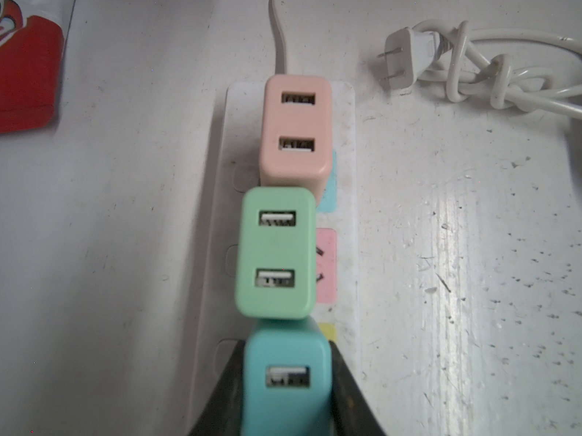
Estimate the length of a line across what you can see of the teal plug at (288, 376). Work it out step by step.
Physical size ≈ 2.5 cm
Opposite edges: (243, 376), (331, 376)
Size in pixels = 331 - 243 = 88 px
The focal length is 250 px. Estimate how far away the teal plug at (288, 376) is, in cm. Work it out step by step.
Distance = focal length * physical size / size in pixels = 250 * 2.5 / 88 = 7.1 cm
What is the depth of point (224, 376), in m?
0.07
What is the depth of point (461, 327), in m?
0.14
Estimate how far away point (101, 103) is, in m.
0.19
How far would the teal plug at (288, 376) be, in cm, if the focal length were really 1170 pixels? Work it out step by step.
Distance = focal length * physical size / size in pixels = 1170 * 2.5 / 88 = 33.2 cm
